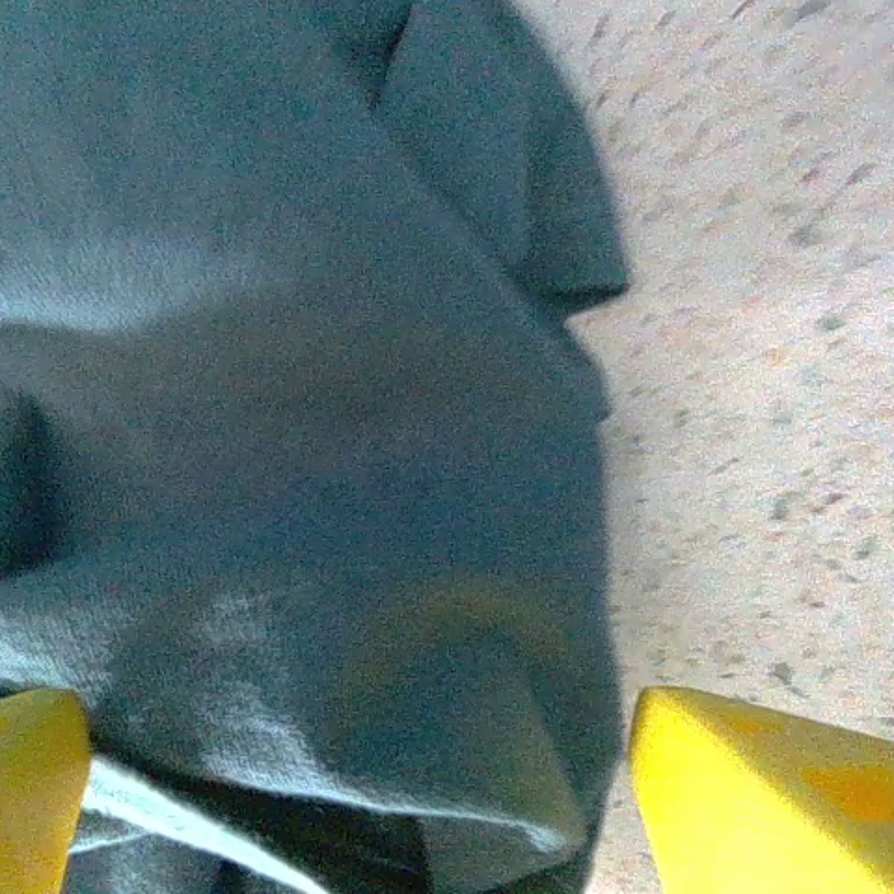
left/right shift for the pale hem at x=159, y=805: 2.6 centimetres left
